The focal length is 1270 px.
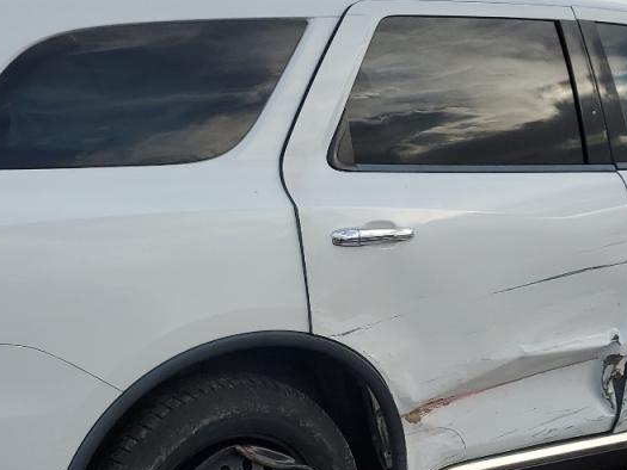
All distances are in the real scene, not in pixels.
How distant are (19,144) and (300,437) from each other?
1.05 metres

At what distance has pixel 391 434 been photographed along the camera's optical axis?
3500 mm

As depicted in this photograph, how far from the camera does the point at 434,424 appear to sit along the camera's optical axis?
3579mm

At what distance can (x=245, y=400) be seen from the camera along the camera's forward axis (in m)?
3.25

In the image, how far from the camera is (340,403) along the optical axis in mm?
3582

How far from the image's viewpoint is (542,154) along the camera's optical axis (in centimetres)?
382

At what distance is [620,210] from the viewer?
3.85m

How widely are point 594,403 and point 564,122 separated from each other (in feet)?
2.86

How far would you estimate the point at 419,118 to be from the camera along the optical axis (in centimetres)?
364

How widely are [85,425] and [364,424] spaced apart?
2.93 feet

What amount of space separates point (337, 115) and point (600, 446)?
4.46 feet

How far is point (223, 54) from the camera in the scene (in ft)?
11.1

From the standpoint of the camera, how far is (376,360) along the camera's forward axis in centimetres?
341

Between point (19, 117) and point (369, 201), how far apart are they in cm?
94

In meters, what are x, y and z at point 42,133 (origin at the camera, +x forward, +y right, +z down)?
(3.11, -0.66, -0.25)

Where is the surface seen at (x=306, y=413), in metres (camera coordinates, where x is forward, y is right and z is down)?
(3.37, -0.02, 0.48)

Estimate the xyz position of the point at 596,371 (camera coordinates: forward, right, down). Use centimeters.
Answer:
(386, 87, 42)

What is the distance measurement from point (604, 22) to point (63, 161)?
1905 millimetres
